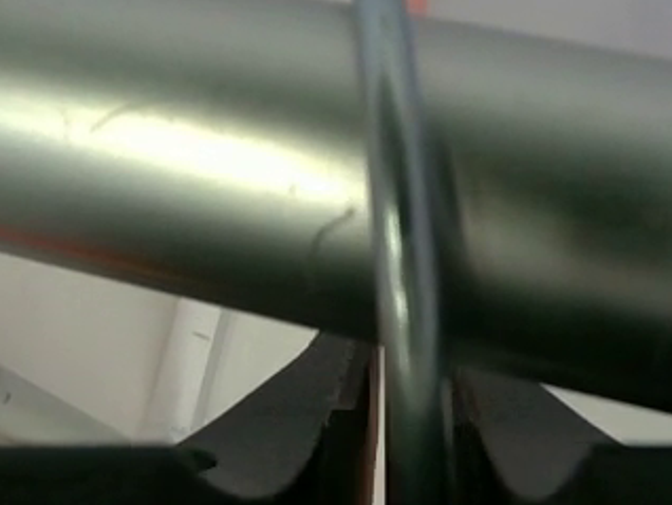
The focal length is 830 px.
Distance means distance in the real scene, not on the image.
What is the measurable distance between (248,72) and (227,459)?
0.143 ft

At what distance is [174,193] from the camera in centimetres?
9.5

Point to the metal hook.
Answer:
(398, 106)

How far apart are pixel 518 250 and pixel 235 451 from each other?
3.6 cm

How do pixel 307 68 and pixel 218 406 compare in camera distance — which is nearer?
pixel 307 68

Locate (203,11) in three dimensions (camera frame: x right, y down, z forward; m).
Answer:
(-0.016, -0.030, 0.103)

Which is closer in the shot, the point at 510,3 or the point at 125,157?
the point at 125,157

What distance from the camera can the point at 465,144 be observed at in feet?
0.296

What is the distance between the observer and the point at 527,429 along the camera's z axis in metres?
0.084

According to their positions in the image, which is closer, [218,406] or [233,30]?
[233,30]

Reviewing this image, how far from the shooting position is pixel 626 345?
0.088 metres

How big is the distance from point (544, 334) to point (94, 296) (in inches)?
21.03

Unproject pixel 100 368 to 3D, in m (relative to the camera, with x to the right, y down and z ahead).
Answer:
(-0.154, 0.076, 0.567)

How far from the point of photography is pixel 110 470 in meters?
0.035

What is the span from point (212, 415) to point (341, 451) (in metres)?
0.470

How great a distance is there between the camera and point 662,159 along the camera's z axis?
87 millimetres

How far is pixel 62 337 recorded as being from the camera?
0.580 m

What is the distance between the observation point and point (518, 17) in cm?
42.1
